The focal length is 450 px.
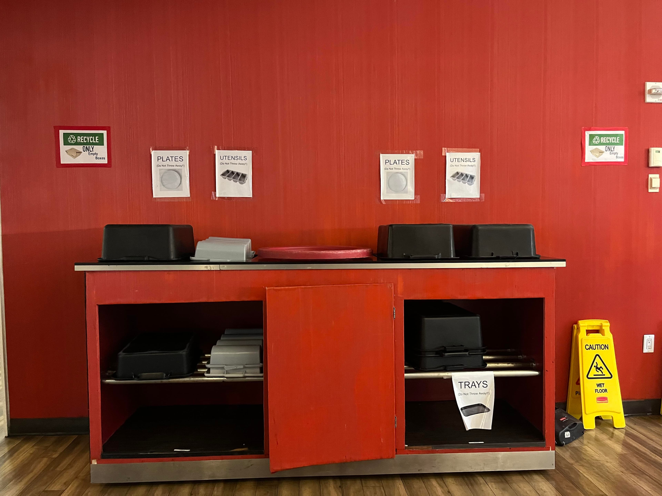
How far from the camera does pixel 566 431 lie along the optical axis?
2.61m

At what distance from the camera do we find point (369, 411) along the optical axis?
2.18 metres

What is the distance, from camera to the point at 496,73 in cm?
286

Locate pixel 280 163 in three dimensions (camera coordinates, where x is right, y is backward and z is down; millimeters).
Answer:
(-313, -2812, -527)

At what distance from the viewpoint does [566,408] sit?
297 centimetres

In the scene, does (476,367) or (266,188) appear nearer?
(476,367)

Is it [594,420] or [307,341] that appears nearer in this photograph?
[307,341]

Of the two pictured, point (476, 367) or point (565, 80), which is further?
point (565, 80)

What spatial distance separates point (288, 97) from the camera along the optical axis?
9.17 feet

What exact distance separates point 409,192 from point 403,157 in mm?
225

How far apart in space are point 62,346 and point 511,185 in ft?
9.84

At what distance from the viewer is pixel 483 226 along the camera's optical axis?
2340 mm

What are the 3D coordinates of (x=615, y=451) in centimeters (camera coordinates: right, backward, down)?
(159, -252, 114)

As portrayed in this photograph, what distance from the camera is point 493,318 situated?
2895 mm

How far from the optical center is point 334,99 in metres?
2.81

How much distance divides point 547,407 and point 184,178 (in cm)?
241

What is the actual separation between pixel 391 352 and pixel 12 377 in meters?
2.34

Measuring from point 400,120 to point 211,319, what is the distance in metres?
1.73

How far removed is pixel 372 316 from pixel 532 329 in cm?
94

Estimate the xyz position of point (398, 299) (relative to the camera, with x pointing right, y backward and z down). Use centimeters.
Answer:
(33, -222, 25)

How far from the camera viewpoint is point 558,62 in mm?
2883
